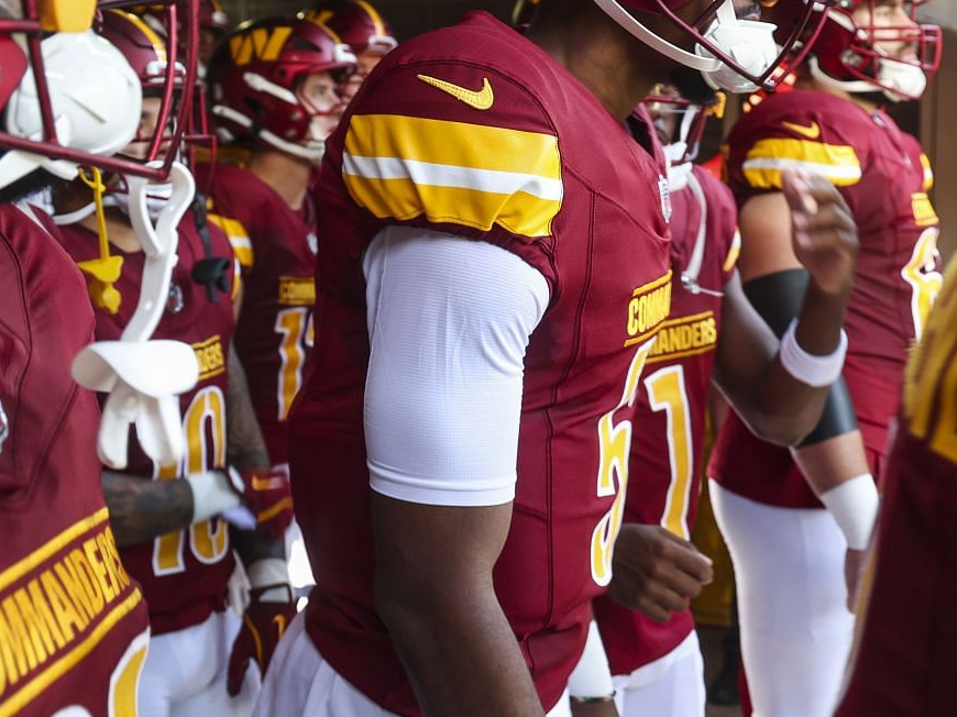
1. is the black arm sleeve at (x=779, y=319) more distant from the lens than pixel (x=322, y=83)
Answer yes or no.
No
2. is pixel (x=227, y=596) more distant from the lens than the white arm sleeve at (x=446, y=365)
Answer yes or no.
Yes
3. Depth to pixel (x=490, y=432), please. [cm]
149.4 centimetres.
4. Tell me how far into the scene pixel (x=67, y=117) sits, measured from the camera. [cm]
Close to 126.2 centimetres.
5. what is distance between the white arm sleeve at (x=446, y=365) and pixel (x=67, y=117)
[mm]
I'd say 348 millimetres.
